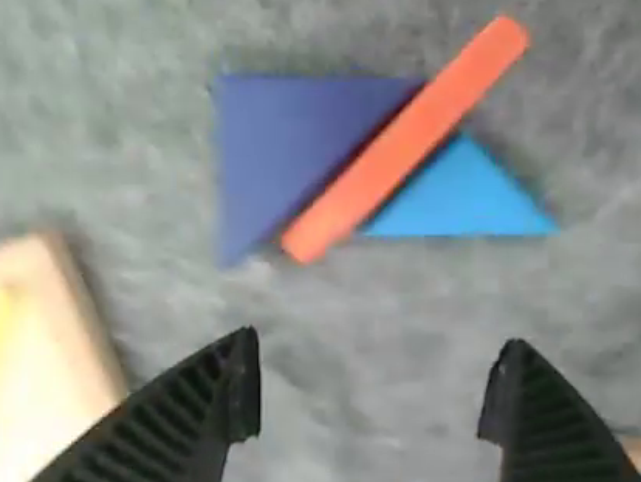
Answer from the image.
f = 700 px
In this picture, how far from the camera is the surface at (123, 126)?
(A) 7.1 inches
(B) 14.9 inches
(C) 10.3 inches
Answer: A
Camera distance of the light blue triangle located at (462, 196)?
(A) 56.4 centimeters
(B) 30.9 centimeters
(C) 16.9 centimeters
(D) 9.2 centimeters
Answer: C
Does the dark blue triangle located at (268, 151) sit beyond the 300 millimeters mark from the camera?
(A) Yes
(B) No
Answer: B
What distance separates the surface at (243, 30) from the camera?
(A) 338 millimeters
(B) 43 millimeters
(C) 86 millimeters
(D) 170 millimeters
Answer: D
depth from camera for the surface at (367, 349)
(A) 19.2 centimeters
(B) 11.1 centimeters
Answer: A
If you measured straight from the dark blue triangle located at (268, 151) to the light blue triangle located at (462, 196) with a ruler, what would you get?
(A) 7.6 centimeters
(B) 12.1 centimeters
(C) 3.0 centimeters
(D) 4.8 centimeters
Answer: D
